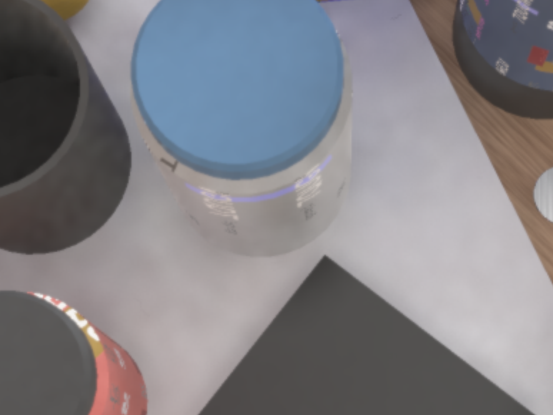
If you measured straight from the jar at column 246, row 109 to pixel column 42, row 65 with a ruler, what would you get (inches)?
6.3 inches
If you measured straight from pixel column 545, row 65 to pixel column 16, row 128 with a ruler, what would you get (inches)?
8.6 inches
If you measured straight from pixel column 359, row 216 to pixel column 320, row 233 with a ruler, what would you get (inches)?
0.8 inches
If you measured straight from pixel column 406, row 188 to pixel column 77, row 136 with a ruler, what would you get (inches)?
6.0 inches
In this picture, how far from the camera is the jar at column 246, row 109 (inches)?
17.2 inches
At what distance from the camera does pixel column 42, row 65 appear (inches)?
22.4 inches
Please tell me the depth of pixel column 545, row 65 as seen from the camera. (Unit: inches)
20.1 inches
